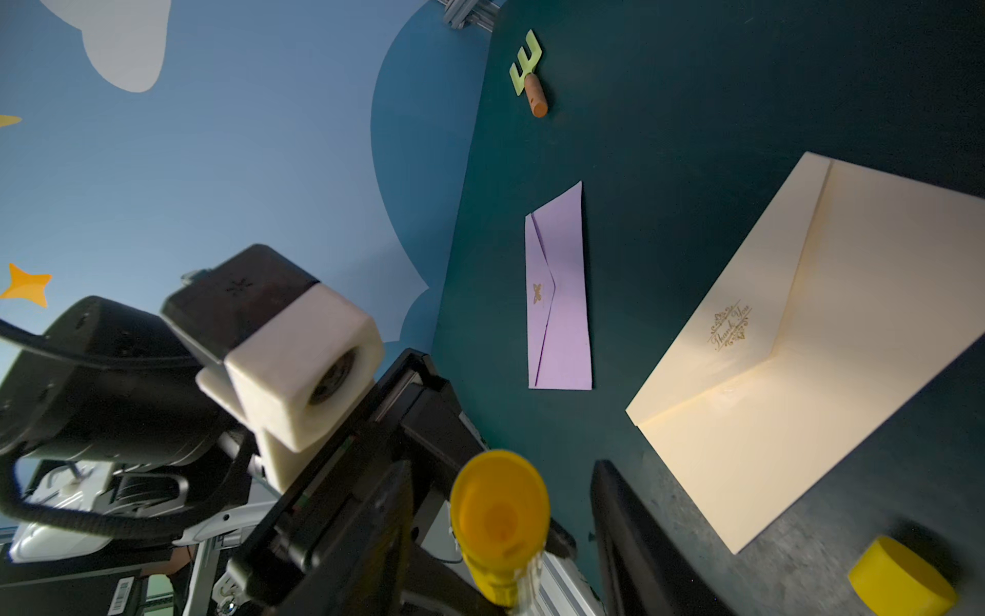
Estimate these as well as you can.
Question: Figure out the length of the purple envelope at (559, 299). (Unit: m)
Answer: 0.219m

Question: What distance is the purple envelope at (559, 299) from the camera at in m?
Answer: 0.408m

Question: the yellow cap at (901, 580) or the cream envelope at (800, 372) nearer to camera
Answer: the yellow cap

